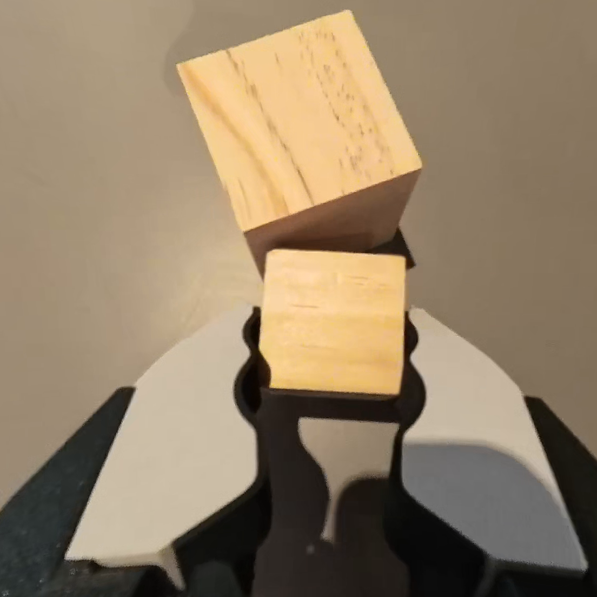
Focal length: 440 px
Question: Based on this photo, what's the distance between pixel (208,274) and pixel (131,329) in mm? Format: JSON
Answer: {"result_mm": 33}

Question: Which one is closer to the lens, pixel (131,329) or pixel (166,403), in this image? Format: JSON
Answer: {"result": "pixel (166,403)"}

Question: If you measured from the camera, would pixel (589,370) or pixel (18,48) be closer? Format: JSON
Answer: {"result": "pixel (589,370)"}

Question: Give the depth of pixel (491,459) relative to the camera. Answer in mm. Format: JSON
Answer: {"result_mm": 72}

